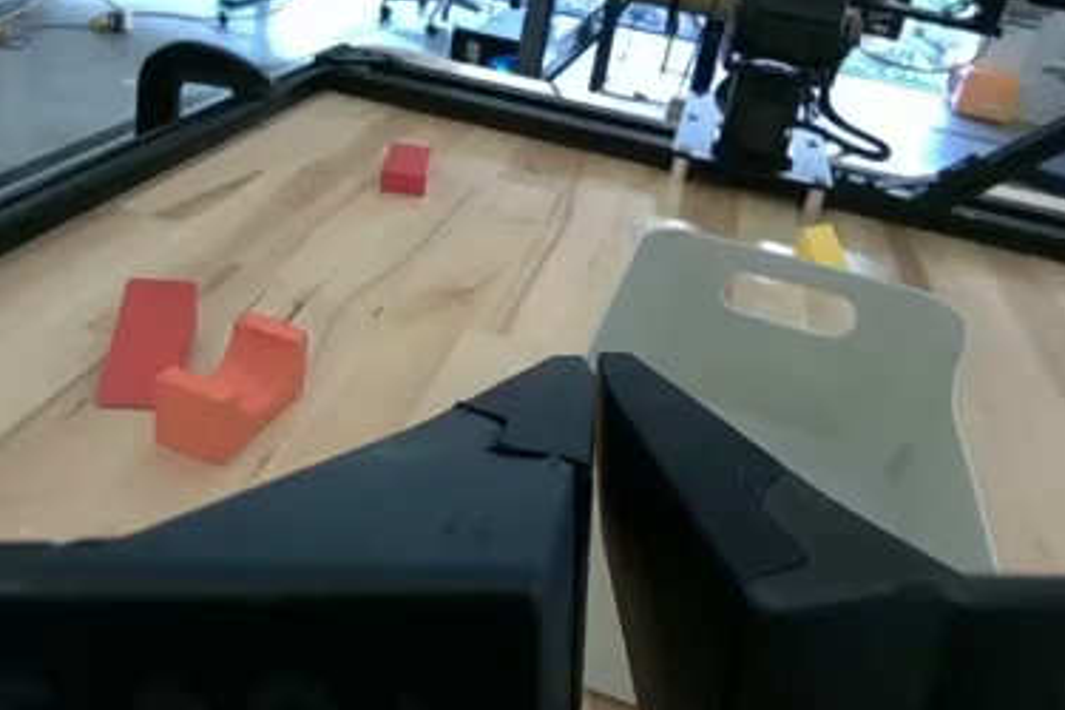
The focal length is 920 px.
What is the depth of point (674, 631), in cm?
7.1
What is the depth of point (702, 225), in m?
0.652
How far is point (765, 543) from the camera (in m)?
0.062
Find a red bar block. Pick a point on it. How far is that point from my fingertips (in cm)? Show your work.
Where the fingertips would meet: pixel (591, 397), depth ≈ 11.0 cm
Red bar block: pixel (217, 410), depth ≈ 33.6 cm
Ahead = object depth − fingertip depth = 33.6 − 11.0 = 22.6 cm
Right of the fingertips ≈ -11.6 cm
Down from the fingertips ≈ 4.5 cm
Distance = √(ahead² + right² + down²) = √(22.6² + (-11.6)² + 4.5²) = 25.8 cm
